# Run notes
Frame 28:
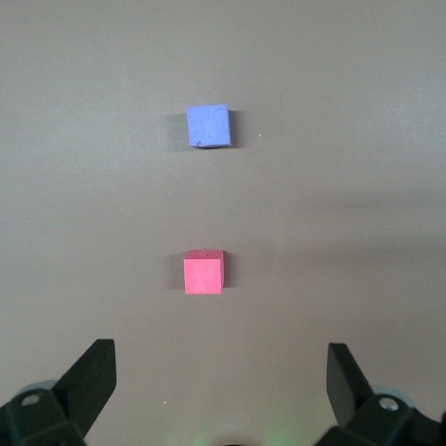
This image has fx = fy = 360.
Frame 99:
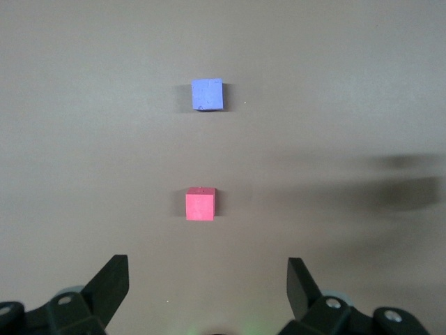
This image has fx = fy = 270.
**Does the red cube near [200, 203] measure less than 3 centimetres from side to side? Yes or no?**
No

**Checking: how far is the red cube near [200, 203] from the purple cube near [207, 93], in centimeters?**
22.9

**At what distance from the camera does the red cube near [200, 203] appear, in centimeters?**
58.5

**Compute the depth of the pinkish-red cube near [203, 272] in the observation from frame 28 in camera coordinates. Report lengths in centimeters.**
58.5

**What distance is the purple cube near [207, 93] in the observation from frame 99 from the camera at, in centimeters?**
54.4

